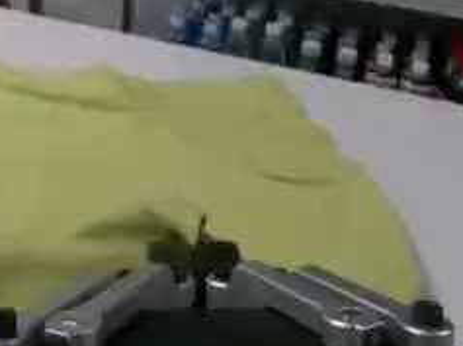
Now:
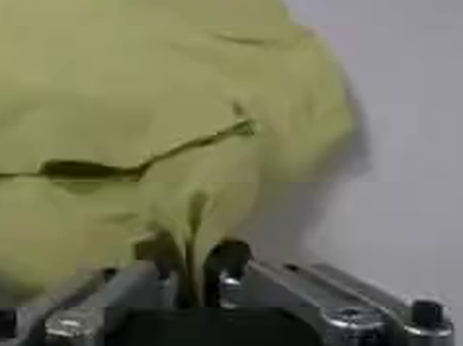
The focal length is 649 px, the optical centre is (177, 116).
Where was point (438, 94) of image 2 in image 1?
out of view
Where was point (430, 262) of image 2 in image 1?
out of view
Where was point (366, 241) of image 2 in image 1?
out of view
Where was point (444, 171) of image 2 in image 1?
out of view
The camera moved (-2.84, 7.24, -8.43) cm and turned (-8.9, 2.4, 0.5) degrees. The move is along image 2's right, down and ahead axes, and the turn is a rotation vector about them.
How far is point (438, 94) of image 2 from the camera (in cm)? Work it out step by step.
Same point in image 1: out of view, so can't triangulate
Estimated depth: about 38.1 cm
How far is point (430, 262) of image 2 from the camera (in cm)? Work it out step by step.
Same point in image 1: out of view, so can't triangulate
Estimated depth: about 26.5 cm
